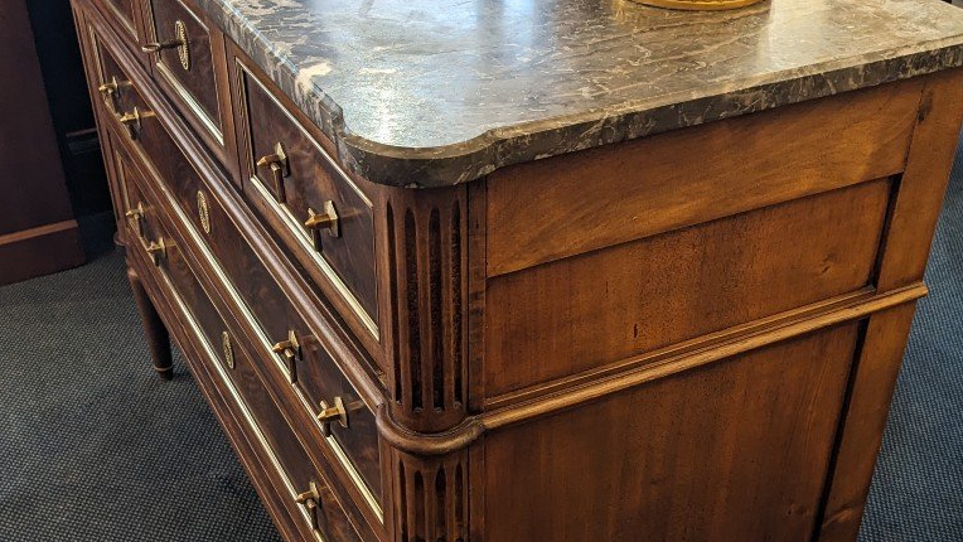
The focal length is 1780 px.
[request] Depth ordering question: the long drawer near (256, 288) in front of the spot at (555, 455) relative to the camera?
A. No
B. Yes
[reply] A
[request] Depth ordering question: the spot at (682, 172) in front of the spot at (93, 514) relative to the camera?
A. No
B. Yes
[reply] B
[request] What's the distance to the spot at (622, 456) from the camera position?
A. 121 cm
B. 287 cm
C. 187 cm
D. 79 cm
[reply] C
[request] What is the distance between the spot at (622, 456) and the long drawer near (256, 288), measured point to point?
A. 85 cm
B. 56 cm
C. 128 cm
[reply] B
